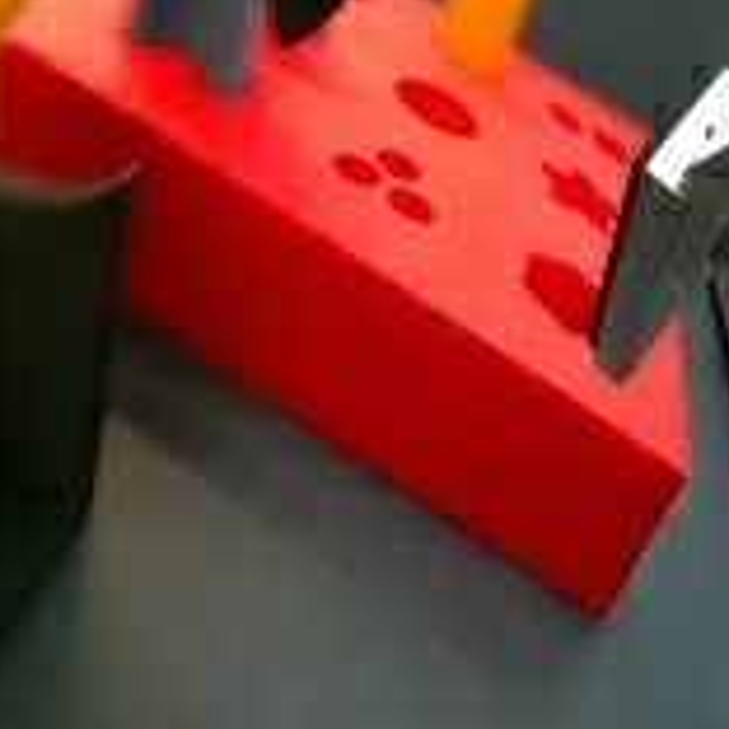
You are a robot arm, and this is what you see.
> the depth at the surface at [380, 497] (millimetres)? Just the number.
226
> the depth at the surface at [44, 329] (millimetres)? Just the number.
163
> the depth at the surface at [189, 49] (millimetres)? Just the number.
244
